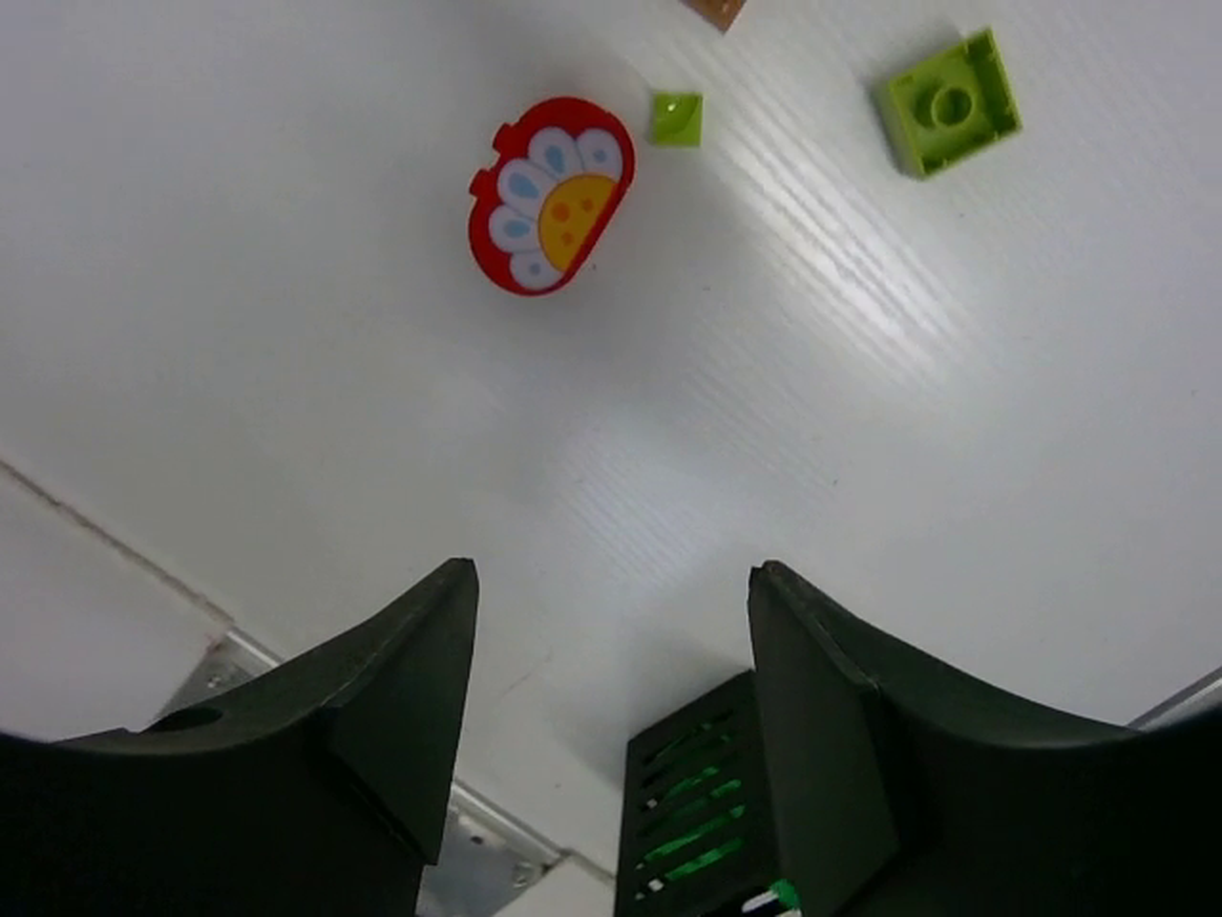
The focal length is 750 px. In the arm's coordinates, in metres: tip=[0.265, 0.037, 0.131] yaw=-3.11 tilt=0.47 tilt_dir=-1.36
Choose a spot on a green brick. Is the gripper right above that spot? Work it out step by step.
Green brick: pixel (948, 109)
Where the gripper would land: (650, 374)
Gap right in the image: about 0.093 m
Gap up in the image: about 0.091 m
Image right, in the arm's axes = (cos(yaw), sin(yaw)) = (cos(-3.11), sin(-3.11)) = (-1.000, -0.032)
Image up, in the arm's axes = (-sin(yaw), cos(yaw)) = (0.032, -1.000)
Move = gap right * image right + gap up * image up = 0.093 * (-1.000, -0.032) + 0.091 * (0.032, -1.000) = (-0.090, -0.094) m
Goal = tip + move = (0.265, 0.037) + (-0.090, -0.094) = (0.175, -0.057) m
Distance to move = sqrt((-0.090)^2 + (-0.094)^2) = 0.130 m
Lined up (within 0.02 m)? 0.130 >= 0.02, so no
